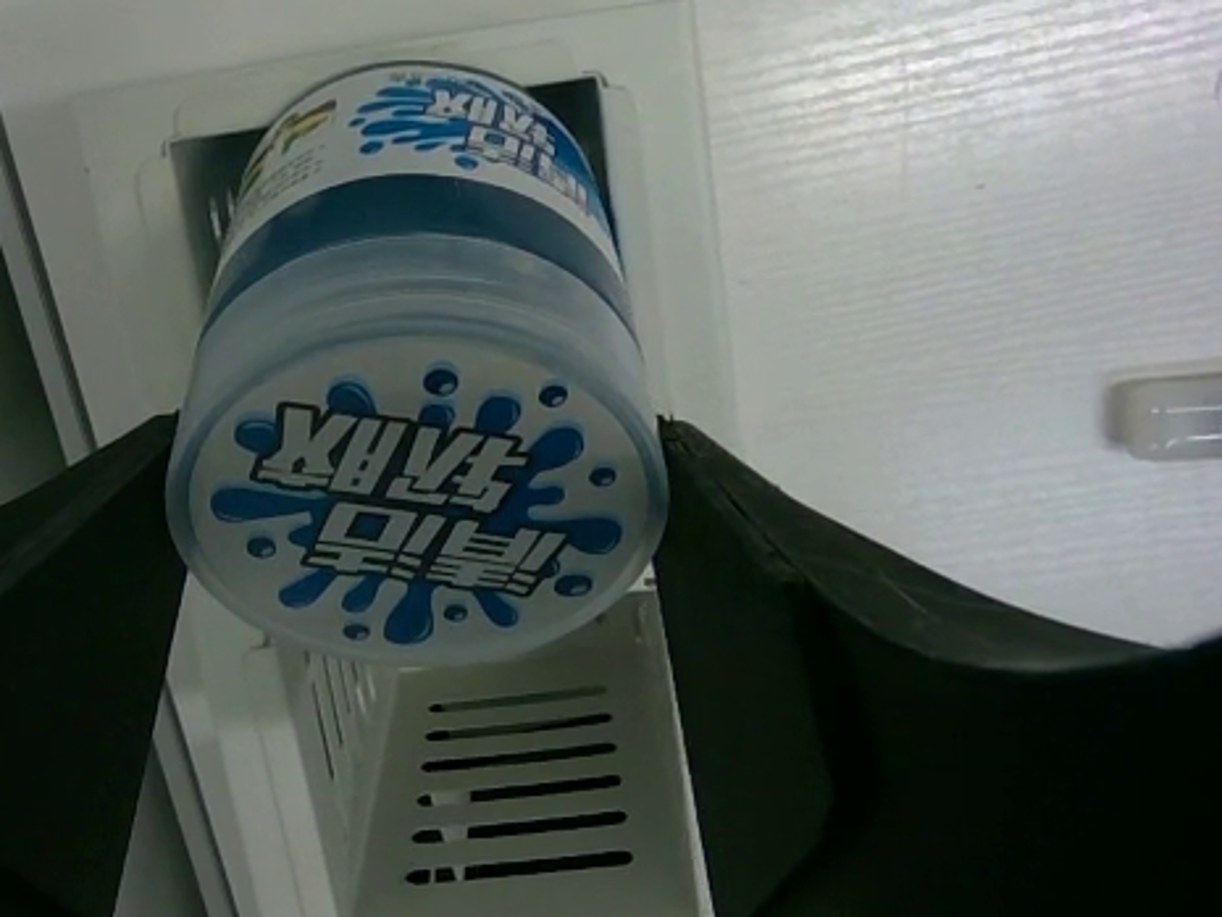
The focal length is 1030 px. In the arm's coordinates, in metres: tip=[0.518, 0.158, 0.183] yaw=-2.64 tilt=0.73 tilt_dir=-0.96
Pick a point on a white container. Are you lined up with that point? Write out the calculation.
White container: at (413, 476)
Going straight down, the gripper lands at: (415, 441)
Offset right in the image ≈ 0.003 m
Offset up in the image ≈ 0.003 m
Image right, in the arm's axes = (cos(yaw), sin(yaw)) = (cos(-2.64), sin(-2.64)) = (-0.877, -0.481)
Image up, in the arm's axes = (-sin(yaw), cos(yaw)) = (0.481, -0.877)
Move = offset right · image right + offset up · image up = 0.003 · (-0.877, -0.481) + 0.003 · (0.481, -0.877) = (-0.001, -0.004) m
Target = tip + move = (0.518, 0.158) + (-0.001, -0.004) = (0.517, 0.154) m
Distance to move = √((-0.001)² + (-0.004)²) = 0.004 m
Lined up (within 0.02 m)? 0.004 < 0.02, so yes
